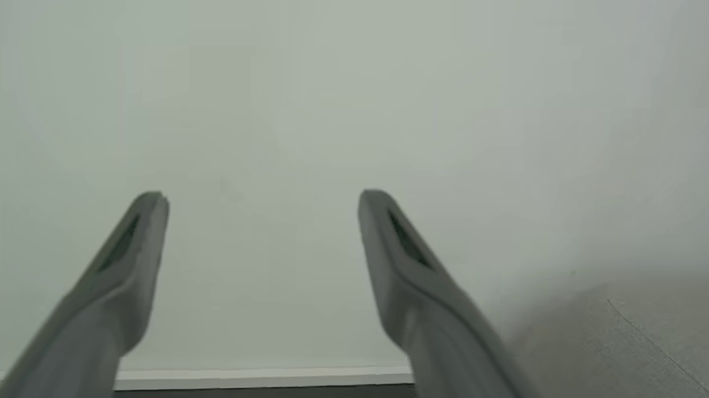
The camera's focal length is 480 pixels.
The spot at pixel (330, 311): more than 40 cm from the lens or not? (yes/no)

Yes

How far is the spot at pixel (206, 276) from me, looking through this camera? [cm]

61

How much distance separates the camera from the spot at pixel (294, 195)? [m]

0.60

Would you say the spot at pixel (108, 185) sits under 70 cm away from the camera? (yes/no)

Yes

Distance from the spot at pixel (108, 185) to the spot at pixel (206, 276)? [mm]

182

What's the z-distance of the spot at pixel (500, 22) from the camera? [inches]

23

